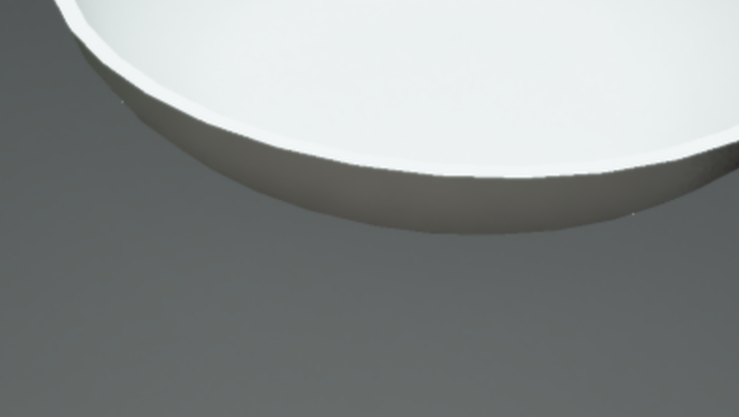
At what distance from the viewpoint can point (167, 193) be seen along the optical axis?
0.33m

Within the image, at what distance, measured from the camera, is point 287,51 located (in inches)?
14.27

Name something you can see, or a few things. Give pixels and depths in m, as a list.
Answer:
- bowl [451, 12]: 0.379 m

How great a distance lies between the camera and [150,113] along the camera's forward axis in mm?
297

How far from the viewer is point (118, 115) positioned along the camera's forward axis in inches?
13.71

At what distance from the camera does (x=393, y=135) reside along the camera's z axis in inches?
13.38
